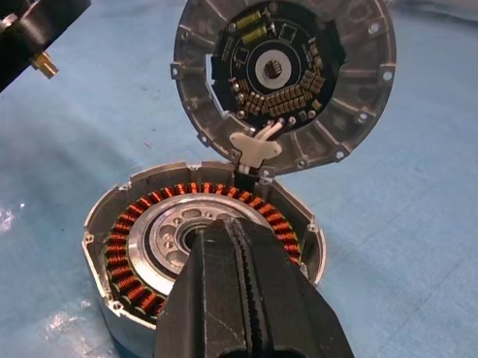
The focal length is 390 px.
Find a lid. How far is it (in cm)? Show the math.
Position in the image: (293, 30)
Opposite edges: (171, 65), (395, 65)
Apparent size = 395 - 171 = 224 px
True size: about 9.3 cm
Distance from the camera = focal length * true size / apparent size = 390 * 9.3 / 224 = 16.2 cm
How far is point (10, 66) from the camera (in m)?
0.184
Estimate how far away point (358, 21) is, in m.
0.139
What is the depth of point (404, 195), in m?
0.243
